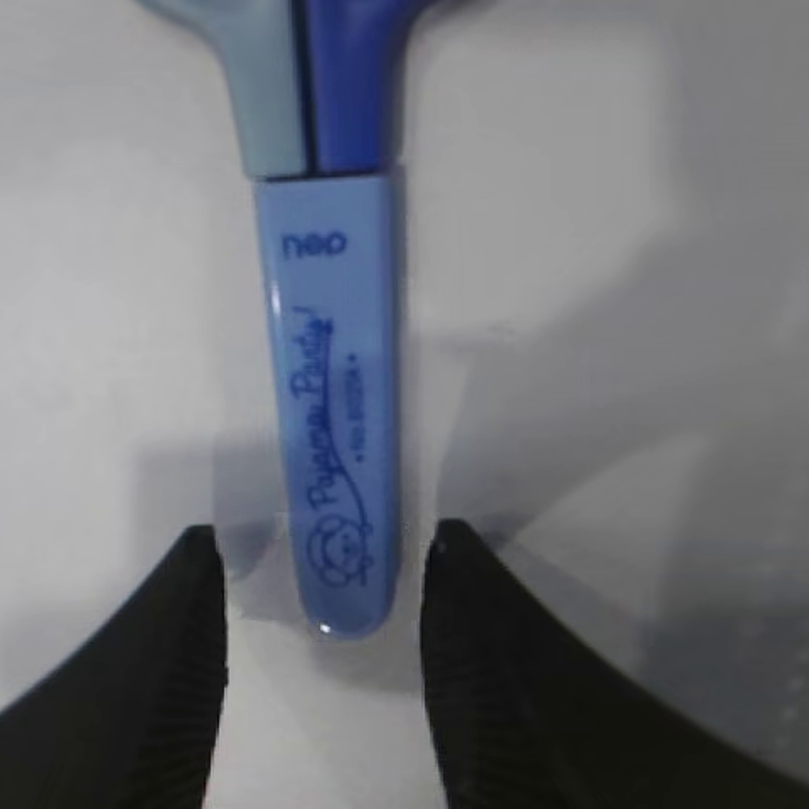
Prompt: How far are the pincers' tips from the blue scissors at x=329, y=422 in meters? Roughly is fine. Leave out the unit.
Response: 0.02

